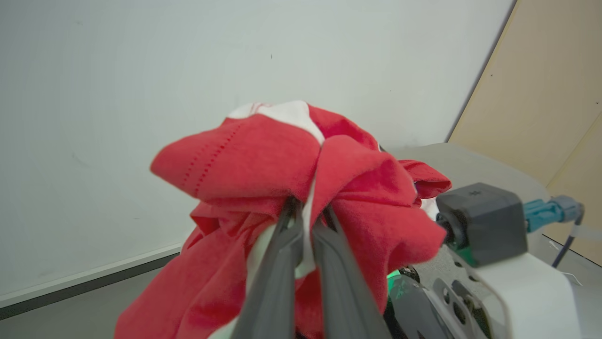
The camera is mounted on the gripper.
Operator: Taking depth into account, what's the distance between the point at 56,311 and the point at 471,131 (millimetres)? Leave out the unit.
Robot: 1841
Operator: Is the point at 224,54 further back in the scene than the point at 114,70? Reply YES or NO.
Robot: YES
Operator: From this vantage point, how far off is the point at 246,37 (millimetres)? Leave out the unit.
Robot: 508
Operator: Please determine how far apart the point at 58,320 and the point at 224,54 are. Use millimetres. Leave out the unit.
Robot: 740
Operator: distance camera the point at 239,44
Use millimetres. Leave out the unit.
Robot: 507
